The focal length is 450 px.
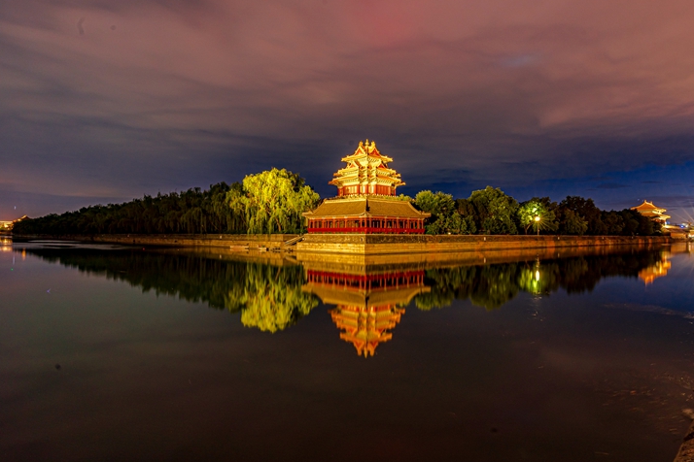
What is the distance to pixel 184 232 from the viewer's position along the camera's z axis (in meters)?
69.0

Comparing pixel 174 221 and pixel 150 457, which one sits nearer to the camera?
pixel 150 457

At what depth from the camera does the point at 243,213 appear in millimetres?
57002

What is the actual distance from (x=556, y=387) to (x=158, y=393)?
751 centimetres

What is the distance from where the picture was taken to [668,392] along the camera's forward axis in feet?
26.5

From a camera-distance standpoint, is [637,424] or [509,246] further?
[509,246]

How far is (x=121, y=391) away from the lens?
853 centimetres

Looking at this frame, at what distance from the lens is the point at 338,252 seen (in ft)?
141

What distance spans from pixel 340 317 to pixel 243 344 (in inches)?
170

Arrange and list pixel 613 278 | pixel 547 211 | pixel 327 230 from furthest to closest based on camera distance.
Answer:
1. pixel 547 211
2. pixel 327 230
3. pixel 613 278

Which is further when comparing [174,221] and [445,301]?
[174,221]

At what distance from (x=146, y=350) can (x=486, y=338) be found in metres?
9.02

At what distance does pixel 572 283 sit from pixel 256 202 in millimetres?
38577

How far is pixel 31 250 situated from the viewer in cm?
5459

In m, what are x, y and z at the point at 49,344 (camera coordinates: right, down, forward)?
(-7.78, 2.96, 12.10)

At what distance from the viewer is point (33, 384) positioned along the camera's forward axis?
29.4 feet

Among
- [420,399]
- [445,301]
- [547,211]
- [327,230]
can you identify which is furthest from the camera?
[547,211]

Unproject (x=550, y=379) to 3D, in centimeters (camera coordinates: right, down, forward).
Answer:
(419, 304, 901)

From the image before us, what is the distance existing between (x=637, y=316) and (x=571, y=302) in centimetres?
314

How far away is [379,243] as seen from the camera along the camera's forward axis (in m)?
41.8

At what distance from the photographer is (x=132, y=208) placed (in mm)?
80755

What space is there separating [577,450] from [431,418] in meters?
2.15

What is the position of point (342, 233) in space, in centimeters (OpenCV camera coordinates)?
(-37, 23, 4481)
